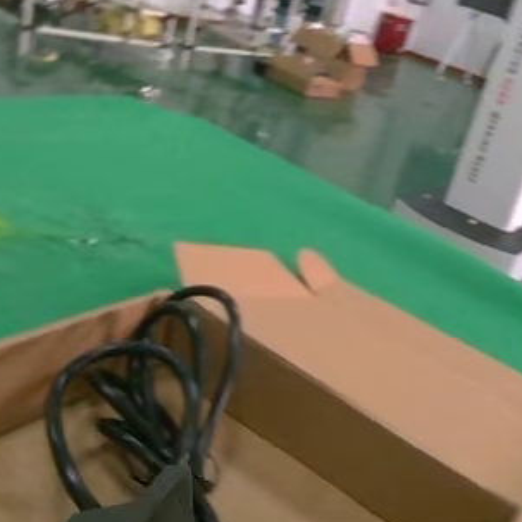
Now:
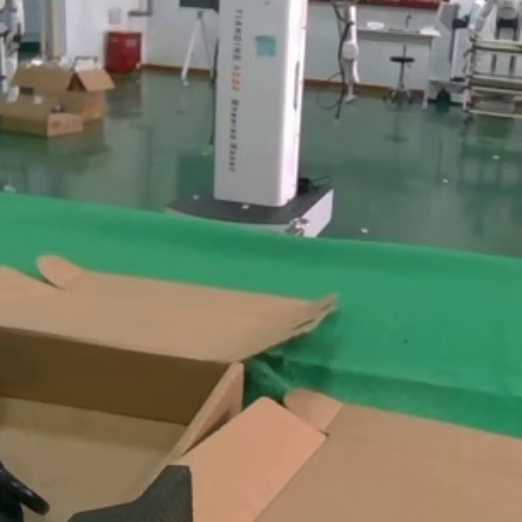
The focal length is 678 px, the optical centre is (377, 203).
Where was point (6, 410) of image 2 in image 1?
[238, 442]
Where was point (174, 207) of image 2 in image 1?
[406, 201]
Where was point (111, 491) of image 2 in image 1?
out of view
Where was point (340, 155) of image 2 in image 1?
out of view
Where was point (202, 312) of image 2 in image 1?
[461, 382]
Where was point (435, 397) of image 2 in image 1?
out of view
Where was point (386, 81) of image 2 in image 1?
out of view
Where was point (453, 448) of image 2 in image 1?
out of view
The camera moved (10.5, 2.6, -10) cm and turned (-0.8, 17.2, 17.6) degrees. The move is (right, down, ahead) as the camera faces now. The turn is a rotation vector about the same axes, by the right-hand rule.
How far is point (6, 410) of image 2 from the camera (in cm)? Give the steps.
Match in image 1: (238, 442)
Lens distortion: too large to triangulate
Depth ≈ 44.9 cm
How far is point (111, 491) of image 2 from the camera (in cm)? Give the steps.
Match in image 1: out of view, so can't triangulate
Depth ≈ 38.6 cm
